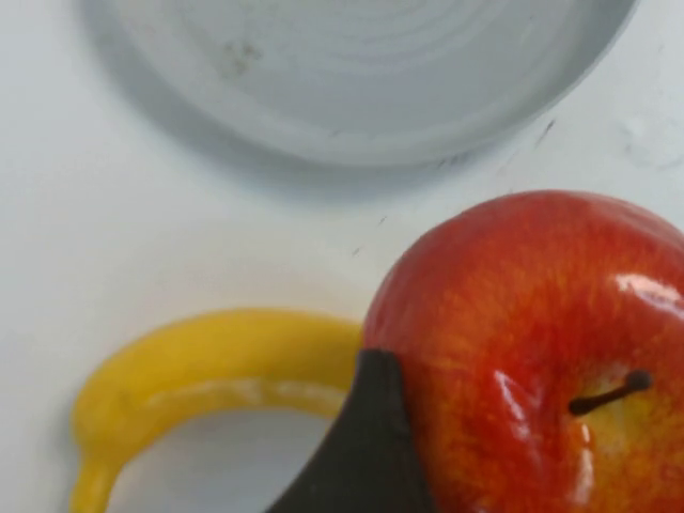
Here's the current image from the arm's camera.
Operator: What's farther from the viewpoint: the surface at (297, 437) or the surface at (596, 301)? Reply in plain English.
Robot: Between the surface at (297, 437) and the surface at (596, 301), the more distant from the lens is the surface at (297, 437).
Operator: What's the range from the camera to the apple near (513, 332)? Reply in plain English.
Robot: The apple near (513, 332) appears at a camera distance of 9.6 cm.
Operator: What's the distance from my viewpoint to the surface at (472, 97)? Reply in plain English.
Robot: Looking through the camera, the surface at (472, 97) is about 21.6 cm away.
